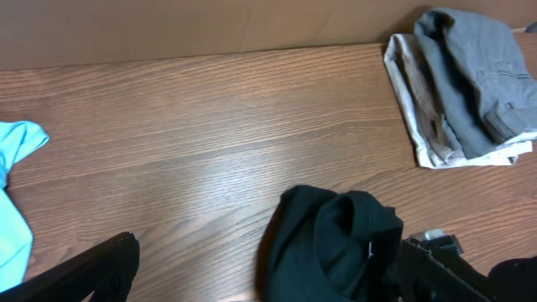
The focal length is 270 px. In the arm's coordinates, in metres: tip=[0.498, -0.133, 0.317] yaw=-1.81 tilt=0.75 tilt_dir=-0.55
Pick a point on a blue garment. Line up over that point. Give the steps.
Blue garment: at (23, 137)
Going straight down, the gripper lands at: (207, 228)
Error right in the picture ≈ -0.246 m
Error up in the picture ≈ 0.114 m
Picture right, in the arm's axes = (cos(yaw), sin(yaw)) = (cos(-1.81), sin(-1.81)) = (-0.237, -0.972)
Picture up, in the arm's axes = (-sin(yaw), cos(yaw)) = (0.972, -0.237)
Move = error right × picture right + error up × picture up = -0.246 × (-0.237, -0.972) + 0.114 × (0.972, -0.237) = (0.169, 0.212) m
Goal = tip + move = (0.498, -0.133) + (0.169, 0.212) = (0.667, 0.079) m
Distance to move = √(0.169² + 0.212²) = 0.271 m
Lined up before moving (within 0.02 m)? 0.271 ≥ 0.02, so no
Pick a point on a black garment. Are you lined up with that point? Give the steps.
Black garment: at (334, 251)
Going straight down, the gripper lands at: (207, 228)
Error right in the picture ≈ 0.188 m
Error up in the picture ≈ -0.032 m
Picture right, in the arm's axes = (cos(yaw), sin(yaw)) = (cos(-1.81), sin(-1.81)) = (-0.237, -0.972)
Picture up, in the arm's axes = (-sin(yaw), cos(yaw)) = (0.972, -0.237)
Move = error right × picture right + error up × picture up = 0.188 × (-0.237, -0.972) + (-0.032) × (0.972, -0.237) = (-0.076, -0.175) m
Goal = tip + move = (0.498, -0.133) + (-0.076, -0.175) = (0.422, -0.308) m
Distance to move = √((-0.076)² + (-0.175)²) = 0.191 m
Lined up (within 0.02 m)? 0.191 ≥ 0.02, so no
